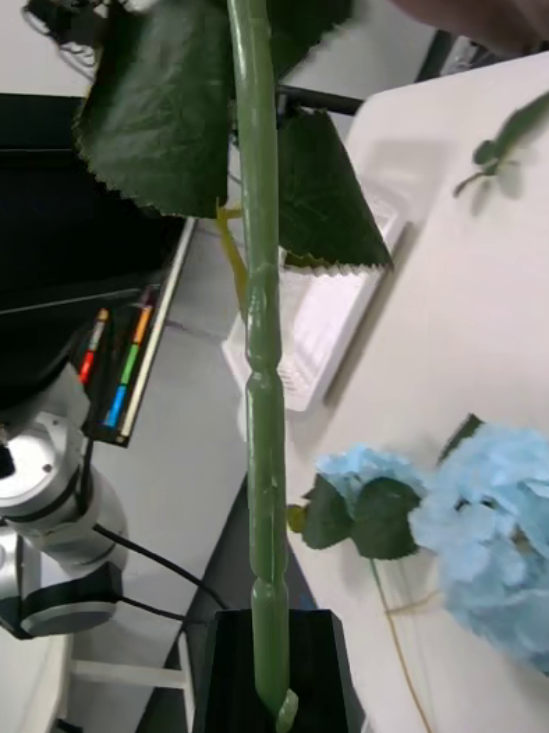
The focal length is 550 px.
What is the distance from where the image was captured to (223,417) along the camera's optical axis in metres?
2.84

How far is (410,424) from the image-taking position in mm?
658

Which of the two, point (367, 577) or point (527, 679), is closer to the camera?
point (527, 679)

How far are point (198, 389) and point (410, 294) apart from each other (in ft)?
6.83

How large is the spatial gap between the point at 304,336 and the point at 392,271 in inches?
9.42

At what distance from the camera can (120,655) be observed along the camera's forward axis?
3251 millimetres

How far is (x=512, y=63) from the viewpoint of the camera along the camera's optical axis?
0.67m

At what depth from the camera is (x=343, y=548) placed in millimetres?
712

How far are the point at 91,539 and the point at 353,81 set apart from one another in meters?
2.51

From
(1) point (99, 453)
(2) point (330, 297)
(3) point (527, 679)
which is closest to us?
(3) point (527, 679)

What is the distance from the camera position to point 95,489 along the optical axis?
15.99 inches

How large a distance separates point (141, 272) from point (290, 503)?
2.506 feet

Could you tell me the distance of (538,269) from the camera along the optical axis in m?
0.54

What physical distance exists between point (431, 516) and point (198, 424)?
2.44m

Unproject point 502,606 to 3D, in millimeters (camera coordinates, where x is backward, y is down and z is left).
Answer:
(-394, 171, -162)

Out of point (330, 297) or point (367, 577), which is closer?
point (367, 577)

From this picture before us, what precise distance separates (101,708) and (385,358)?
3.53m

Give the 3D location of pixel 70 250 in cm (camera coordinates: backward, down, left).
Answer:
(-15.0, -3.2, 5.6)

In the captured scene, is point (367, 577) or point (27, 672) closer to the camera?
point (367, 577)

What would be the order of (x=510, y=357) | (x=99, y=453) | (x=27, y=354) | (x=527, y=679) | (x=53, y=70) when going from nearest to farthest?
(x=27, y=354), (x=527, y=679), (x=510, y=357), (x=53, y=70), (x=99, y=453)

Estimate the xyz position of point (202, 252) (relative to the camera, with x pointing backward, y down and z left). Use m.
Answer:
(-2.436, -0.509, 0.320)

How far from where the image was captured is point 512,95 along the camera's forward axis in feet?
2.14

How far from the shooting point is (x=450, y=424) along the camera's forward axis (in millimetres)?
593
